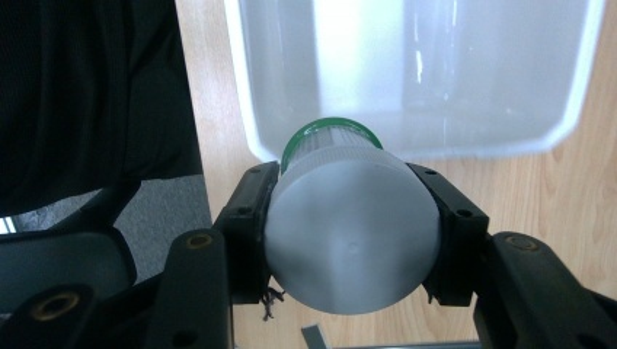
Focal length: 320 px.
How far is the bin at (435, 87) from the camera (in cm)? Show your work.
True size ≈ 31.2 cm
Opposite edges: (236, 80), (588, 80)
Size in pixels = 588 - 236 = 352 px
Distance = focal length * true size / size in pixels = 320 * 31.2 / 352 = 28.4 cm
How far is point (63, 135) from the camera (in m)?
0.293
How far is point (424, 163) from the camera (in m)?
0.306
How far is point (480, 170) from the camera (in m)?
0.311
